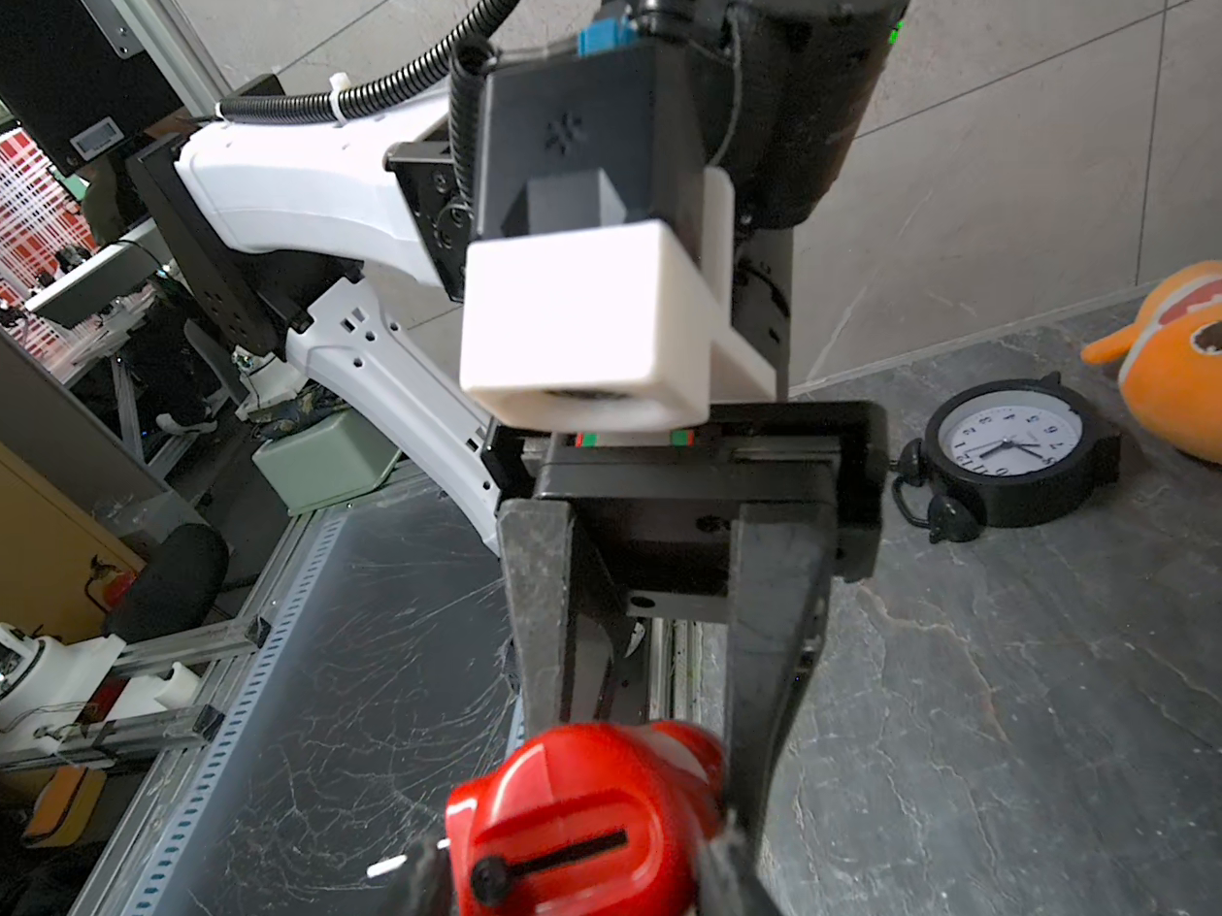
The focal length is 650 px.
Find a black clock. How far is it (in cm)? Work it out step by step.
Pixel: (1012, 456)
Edges: (987, 383), (1020, 526)
Size in the image = √((1020 - 987)² + (526 - 383)²) = 147 px
Actual size ≈ 10.9 cm
Depth = focal length · actual size / size in the image = 650 · 10.9 / 147 = 48.2 cm
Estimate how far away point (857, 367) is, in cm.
71.1
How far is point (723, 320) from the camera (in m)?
0.114
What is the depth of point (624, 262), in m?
0.087
